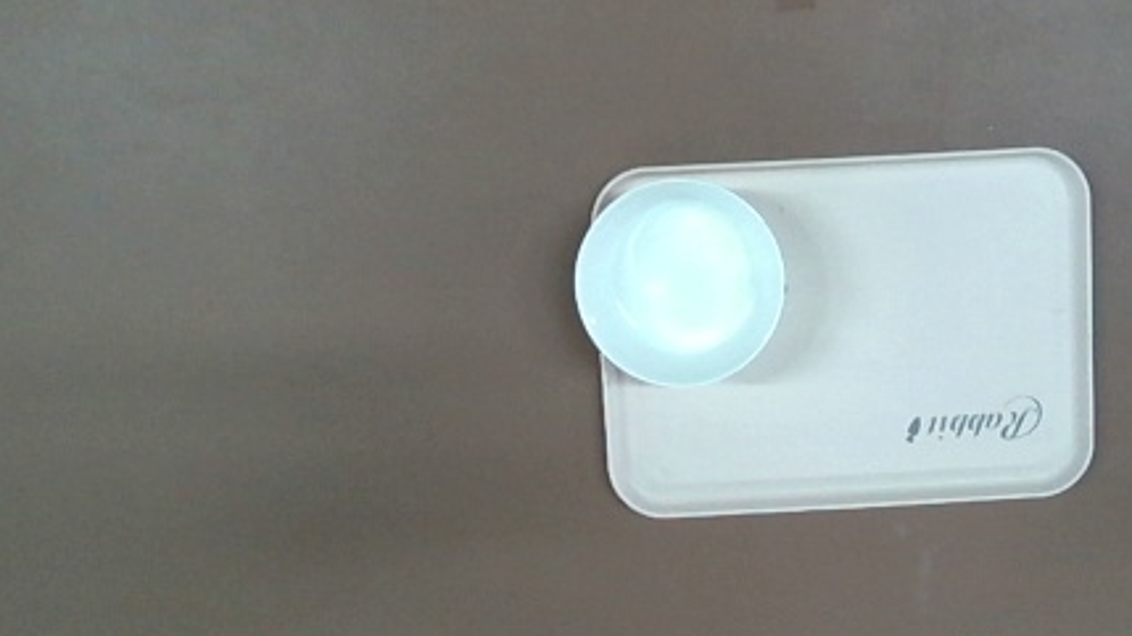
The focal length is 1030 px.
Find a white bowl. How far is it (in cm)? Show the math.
Pixel: (679, 259)
Opposite edges: (576, 283), (785, 283)
Span in the image = 785 - 576 = 209 px
True span ≈ 12.0 cm
Distance = focal length · true span / span in the image = 1030 · 12.0 / 209 = 59.1 cm
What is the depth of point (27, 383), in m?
0.638
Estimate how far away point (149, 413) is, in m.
0.641
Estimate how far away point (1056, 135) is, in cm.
62.8
